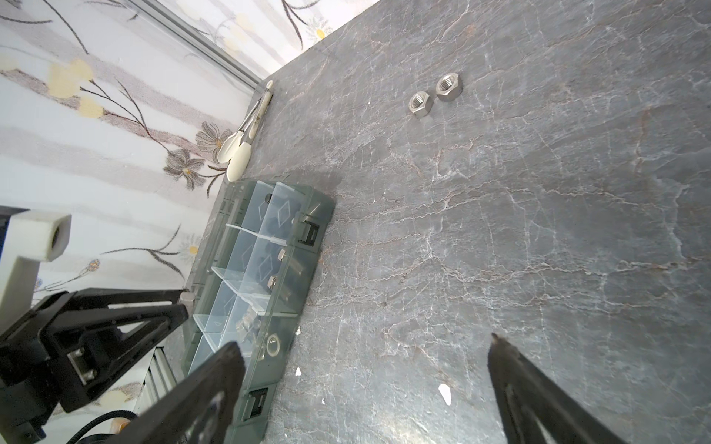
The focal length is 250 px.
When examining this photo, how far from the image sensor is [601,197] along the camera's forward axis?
0.536 ft

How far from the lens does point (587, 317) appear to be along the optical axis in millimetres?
152

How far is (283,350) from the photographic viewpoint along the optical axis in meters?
0.303

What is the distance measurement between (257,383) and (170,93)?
2.271 feet

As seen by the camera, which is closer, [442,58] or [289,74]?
[442,58]

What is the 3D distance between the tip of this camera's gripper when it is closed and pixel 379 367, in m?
0.158

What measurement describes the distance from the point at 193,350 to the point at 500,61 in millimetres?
553

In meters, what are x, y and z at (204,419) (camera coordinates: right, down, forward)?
(-0.051, 0.062, 0.080)

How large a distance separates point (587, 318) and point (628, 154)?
10.1 cm

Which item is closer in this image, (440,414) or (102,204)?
(440,414)

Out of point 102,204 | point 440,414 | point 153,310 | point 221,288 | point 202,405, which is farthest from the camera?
point 102,204

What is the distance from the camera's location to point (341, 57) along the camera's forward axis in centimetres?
45.0

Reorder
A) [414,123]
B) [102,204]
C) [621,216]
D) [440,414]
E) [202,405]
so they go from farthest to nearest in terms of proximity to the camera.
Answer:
1. [102,204]
2. [414,123]
3. [440,414]
4. [621,216]
5. [202,405]

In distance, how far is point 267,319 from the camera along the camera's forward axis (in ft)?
0.926

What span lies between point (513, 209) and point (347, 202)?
0.187 metres

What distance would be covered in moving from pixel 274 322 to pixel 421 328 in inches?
6.77

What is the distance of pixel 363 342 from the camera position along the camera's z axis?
24.7 cm

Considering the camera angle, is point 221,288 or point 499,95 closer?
point 499,95

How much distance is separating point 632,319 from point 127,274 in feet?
2.777

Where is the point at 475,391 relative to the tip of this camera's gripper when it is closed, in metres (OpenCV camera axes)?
(0.079, 0.067, 0.082)

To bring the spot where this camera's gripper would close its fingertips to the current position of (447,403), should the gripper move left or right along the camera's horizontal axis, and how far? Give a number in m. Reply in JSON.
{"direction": "right", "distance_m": 0.063}

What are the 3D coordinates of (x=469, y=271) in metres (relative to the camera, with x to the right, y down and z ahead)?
(0.084, 0.044, 0.203)

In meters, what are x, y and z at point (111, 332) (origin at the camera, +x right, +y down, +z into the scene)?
(-0.224, 0.099, 0.222)

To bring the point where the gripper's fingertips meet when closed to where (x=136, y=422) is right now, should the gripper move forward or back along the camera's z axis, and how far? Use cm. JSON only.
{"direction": "back", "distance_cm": 3.4}

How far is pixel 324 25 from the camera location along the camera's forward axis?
540 mm

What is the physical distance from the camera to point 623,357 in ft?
0.451

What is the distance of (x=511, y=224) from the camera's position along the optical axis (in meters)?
0.193
